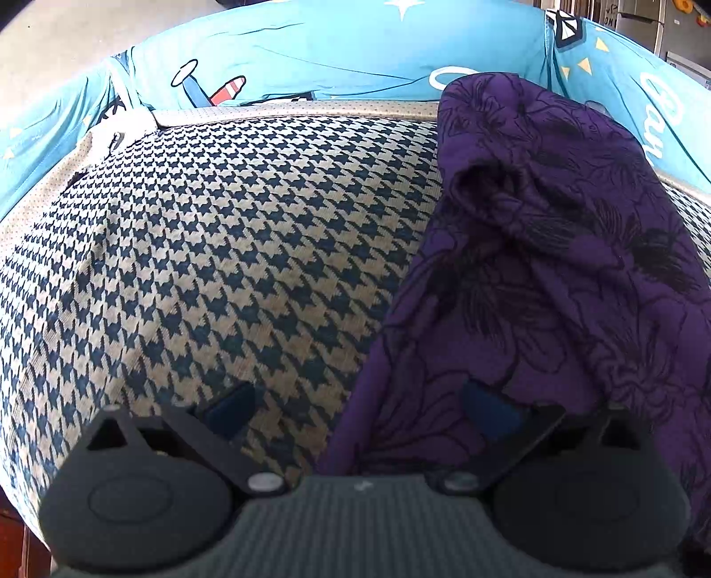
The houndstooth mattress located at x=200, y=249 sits 0.223 metres from the camera.
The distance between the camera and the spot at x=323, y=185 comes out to 0.259 metres.
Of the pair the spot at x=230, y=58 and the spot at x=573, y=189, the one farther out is the spot at x=230, y=58.
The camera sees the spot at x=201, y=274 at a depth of 0.206 metres.
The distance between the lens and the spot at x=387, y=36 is 0.305 metres.
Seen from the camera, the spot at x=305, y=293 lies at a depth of 0.194 metres.
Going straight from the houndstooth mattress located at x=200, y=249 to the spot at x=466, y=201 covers 0.188 metres.
